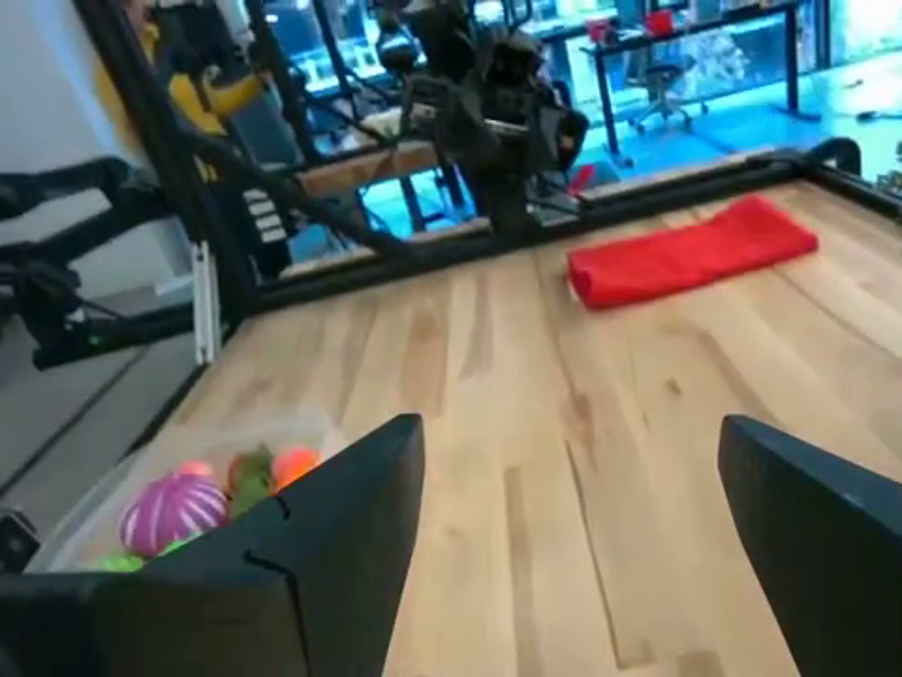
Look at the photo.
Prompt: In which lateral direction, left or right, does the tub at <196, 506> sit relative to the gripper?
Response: left

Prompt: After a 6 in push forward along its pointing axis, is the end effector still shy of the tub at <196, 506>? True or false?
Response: true

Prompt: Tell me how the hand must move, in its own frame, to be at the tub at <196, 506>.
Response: left: 8.2 in / down: 6.4 in / forward: 8.0 in

